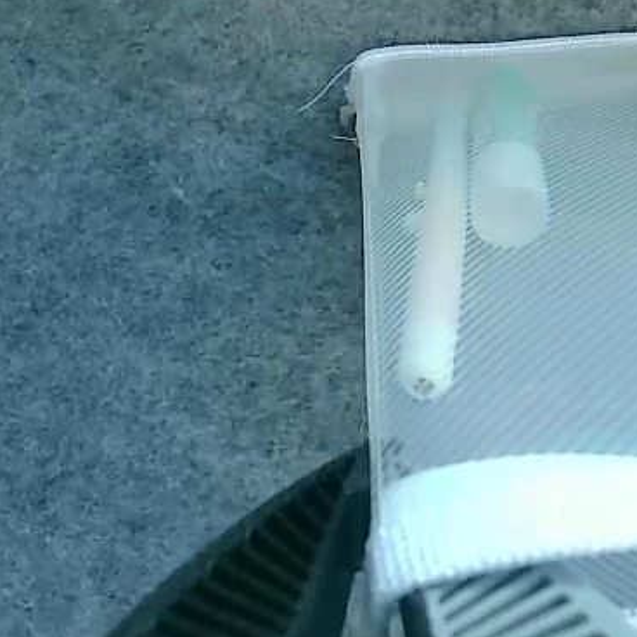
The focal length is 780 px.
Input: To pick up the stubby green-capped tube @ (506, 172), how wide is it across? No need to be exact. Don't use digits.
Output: twenty-two millimetres
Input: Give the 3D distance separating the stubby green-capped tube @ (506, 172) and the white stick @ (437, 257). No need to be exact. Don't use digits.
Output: forty-five millimetres
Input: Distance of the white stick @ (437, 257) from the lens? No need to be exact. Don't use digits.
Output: two hundred fifty-four millimetres
